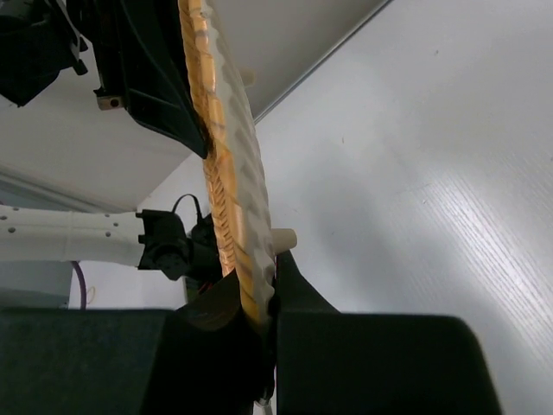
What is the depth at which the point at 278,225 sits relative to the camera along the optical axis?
0.529 m

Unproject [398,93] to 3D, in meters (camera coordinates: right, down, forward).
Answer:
(0.160, -0.155, 0.472)

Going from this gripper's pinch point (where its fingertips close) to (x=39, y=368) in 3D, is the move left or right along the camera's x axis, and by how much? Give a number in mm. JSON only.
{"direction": "left", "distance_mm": 16}

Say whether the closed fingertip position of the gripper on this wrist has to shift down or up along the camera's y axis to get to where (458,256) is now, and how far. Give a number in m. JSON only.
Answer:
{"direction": "down", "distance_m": 0.034}

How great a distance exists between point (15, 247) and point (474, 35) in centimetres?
61.7

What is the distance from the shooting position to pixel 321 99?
1.868 feet

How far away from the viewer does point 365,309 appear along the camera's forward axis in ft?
1.293

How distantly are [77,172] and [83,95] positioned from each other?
199 millimetres

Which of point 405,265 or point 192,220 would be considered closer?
point 405,265

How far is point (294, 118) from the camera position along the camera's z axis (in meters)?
0.597

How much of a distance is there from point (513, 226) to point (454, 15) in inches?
12.19

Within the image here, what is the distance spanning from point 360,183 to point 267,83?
33.7cm

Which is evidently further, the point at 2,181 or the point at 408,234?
the point at 2,181

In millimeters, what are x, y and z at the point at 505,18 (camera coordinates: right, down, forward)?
(272, -229, 411)

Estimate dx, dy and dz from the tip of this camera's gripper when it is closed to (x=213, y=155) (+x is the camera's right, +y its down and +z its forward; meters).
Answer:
(-0.039, -0.051, 0.067)

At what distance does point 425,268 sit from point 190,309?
0.343 metres

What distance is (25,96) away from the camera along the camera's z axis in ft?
0.930

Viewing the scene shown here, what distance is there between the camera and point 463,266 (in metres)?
0.345

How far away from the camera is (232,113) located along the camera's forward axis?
0.303 feet

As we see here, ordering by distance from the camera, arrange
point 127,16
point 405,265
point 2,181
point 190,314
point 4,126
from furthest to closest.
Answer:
1. point 2,181
2. point 4,126
3. point 405,265
4. point 127,16
5. point 190,314

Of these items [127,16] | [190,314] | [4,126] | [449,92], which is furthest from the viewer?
[4,126]

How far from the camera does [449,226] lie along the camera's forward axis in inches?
14.47

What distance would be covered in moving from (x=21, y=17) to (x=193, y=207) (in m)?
0.463

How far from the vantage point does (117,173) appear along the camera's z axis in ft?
2.499

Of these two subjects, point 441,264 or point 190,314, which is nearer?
point 190,314

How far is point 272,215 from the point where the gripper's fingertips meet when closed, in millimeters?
396

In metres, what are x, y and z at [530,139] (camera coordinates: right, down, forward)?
(0.256, -0.068, 0.347)
